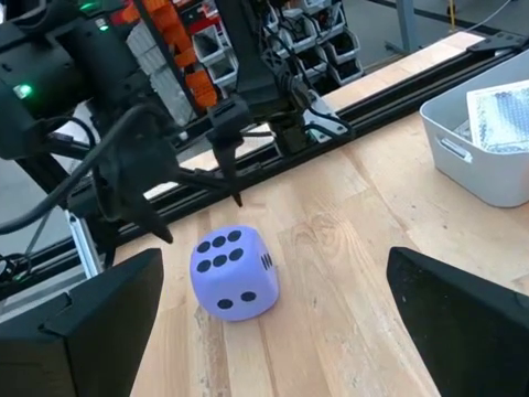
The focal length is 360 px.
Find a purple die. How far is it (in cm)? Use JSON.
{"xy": [233, 270], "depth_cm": 35.2}
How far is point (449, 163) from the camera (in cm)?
41.5
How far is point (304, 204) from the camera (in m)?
0.51
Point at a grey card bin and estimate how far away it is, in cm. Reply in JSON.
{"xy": [505, 178], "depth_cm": 34.7}
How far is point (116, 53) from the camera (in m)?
0.27
